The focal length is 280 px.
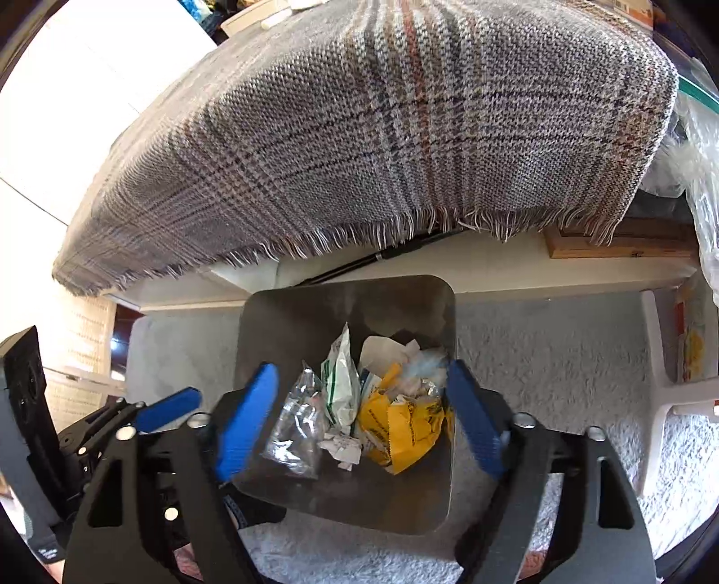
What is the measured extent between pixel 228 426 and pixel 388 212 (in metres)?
0.161

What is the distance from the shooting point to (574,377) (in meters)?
0.302

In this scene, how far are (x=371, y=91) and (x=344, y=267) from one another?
34.3 cm

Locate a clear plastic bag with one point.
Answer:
[296,426]

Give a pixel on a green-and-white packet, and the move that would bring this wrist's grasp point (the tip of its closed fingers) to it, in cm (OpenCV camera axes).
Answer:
(341,386), offset (-1.9, 6.1, 15.6)

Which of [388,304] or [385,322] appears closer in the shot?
[388,304]

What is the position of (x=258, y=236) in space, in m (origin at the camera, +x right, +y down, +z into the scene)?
(-0.085, -0.050, 0.220)

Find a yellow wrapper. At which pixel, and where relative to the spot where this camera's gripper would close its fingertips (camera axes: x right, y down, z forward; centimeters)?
(404, 426), offset (4.3, 8.9, 11.2)

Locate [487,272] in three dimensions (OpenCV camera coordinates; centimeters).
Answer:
(18.4, -3.4, 36.4)

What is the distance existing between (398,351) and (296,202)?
216 millimetres

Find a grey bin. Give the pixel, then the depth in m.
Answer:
[278, 341], 0.279 m

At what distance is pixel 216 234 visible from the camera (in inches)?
8.46

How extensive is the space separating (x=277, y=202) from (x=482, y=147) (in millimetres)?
134

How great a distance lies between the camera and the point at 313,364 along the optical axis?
331 millimetres

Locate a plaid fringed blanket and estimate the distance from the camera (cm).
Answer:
[404,126], 11.3 cm

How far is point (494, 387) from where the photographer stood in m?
0.345

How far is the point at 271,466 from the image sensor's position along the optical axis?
238mm

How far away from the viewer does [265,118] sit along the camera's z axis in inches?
4.30

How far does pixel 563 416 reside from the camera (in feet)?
0.957

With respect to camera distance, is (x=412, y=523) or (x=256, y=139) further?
(x=412, y=523)

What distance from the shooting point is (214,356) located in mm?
541

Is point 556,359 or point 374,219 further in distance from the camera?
point 556,359

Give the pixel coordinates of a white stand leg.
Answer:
[660,404]
